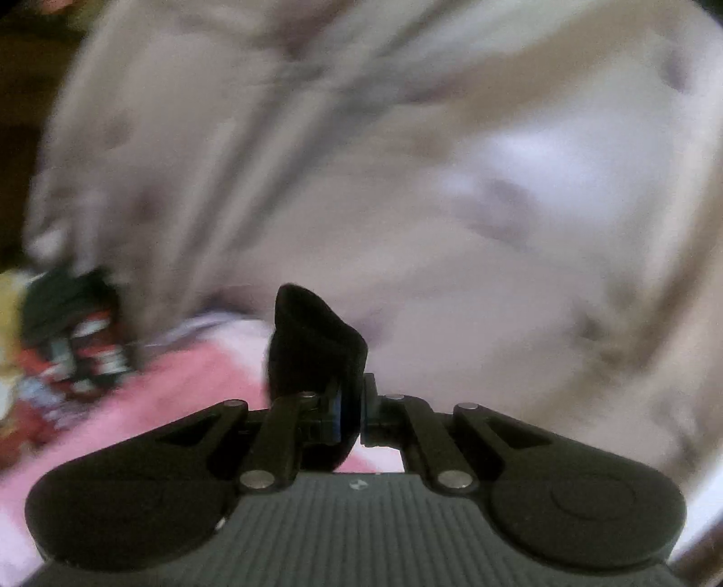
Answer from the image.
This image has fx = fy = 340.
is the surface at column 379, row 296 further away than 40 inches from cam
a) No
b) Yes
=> a
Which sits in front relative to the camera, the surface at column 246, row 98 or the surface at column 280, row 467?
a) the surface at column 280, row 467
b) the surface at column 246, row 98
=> a
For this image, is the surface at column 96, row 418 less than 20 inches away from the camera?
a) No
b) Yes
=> b
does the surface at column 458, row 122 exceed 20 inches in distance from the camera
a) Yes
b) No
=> b
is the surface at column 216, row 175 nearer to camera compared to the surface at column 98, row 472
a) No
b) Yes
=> a
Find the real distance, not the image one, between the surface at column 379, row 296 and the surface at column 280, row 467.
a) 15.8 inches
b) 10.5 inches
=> a
